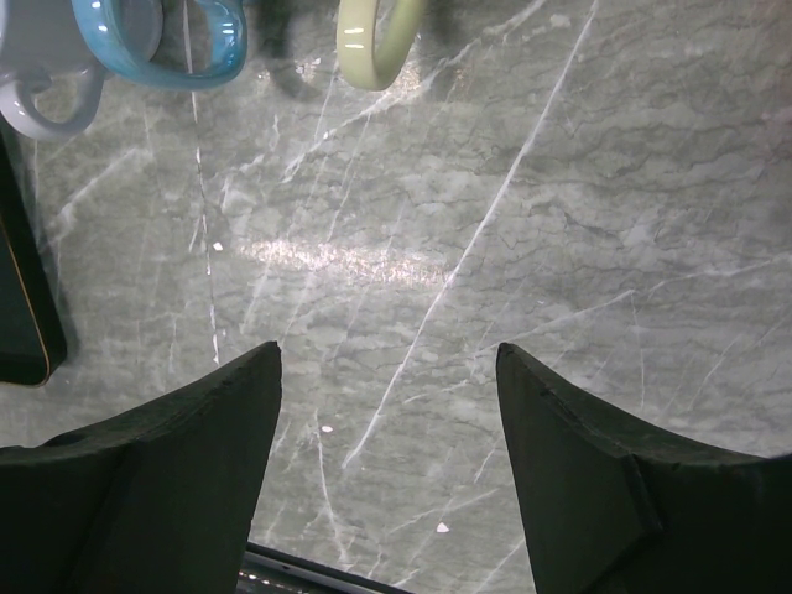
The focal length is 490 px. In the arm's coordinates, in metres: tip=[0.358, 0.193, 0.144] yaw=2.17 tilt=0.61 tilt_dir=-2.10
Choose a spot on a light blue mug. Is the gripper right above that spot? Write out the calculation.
Light blue mug: pixel (100, 17)
Where the gripper would land: (467, 254)
Error right in the image ≈ -0.113 m
Error up in the image ≈ 0.103 m
Image right, in the arm's axes = (cos(yaw), sin(yaw)) = (cos(2.17), sin(2.17)) = (-0.564, 0.826)
Image up, in the arm's axes = (-sin(yaw), cos(yaw)) = (-0.826, -0.564)
Move = error right * image right + error up * image up = -0.113 * (-0.564, 0.826) + 0.103 * (-0.826, -0.564) = (-0.021, -0.151) m
New position = tip + move = (0.358, 0.193) + (-0.021, -0.151) = (0.337, 0.042) m
Distance to move = sqrt((-0.021)^2 + (-0.151)^2) = 0.152 m
Lined up (within 0.02 m)? 0.152 >= 0.02, so no
